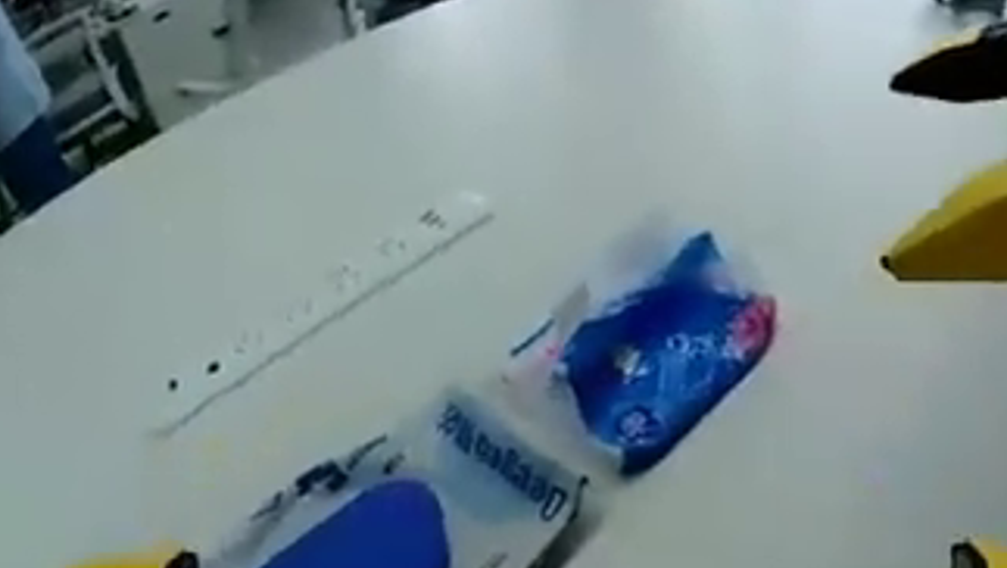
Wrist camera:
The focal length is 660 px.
> Hey, how wide's the blue crinkled pack at pixel (x=646, y=366) (centimeters)? Digits only.
7.2
> Along the viewing direction, how far away is the blue crinkled pack at pixel (x=646, y=366) (centimeters)? Digits only.
33.5
> Camera distance of the white power strip at pixel (x=459, y=213) (centimeters)? Digits only.
50.1
